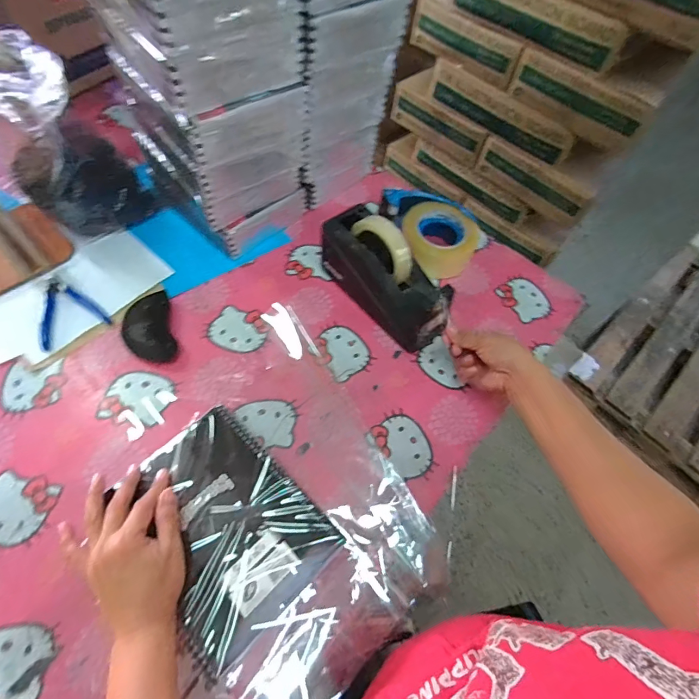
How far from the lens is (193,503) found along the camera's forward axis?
41.2 cm

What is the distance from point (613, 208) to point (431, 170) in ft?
2.372

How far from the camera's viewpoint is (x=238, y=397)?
52.9 centimetres

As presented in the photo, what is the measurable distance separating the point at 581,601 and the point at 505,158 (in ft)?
4.659

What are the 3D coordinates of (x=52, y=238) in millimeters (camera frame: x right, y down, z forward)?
(-448, -167, 629)

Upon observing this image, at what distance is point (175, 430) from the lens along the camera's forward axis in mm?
512

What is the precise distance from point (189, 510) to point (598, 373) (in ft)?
4.615

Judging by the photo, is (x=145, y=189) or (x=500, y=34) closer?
(x=145, y=189)

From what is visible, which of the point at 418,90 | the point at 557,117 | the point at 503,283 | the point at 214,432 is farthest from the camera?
the point at 418,90

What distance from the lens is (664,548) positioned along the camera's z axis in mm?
337

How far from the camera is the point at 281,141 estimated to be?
54.4cm

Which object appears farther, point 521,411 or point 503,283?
point 503,283

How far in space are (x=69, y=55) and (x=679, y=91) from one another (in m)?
1.312

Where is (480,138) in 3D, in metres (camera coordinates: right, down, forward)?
(0.459, -0.739, 1.460)

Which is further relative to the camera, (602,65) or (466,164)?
(466,164)

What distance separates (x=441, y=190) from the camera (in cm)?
173.3

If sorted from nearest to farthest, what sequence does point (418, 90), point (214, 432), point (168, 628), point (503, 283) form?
point (168, 628), point (214, 432), point (503, 283), point (418, 90)

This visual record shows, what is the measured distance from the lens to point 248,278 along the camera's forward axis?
0.633 metres

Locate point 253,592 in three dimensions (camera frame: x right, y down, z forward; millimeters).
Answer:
(-87, 220, 378)

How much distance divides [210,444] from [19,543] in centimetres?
22.1

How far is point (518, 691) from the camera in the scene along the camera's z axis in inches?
8.92

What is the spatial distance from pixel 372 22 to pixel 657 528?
2.031ft

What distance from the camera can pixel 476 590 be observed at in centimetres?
117.2
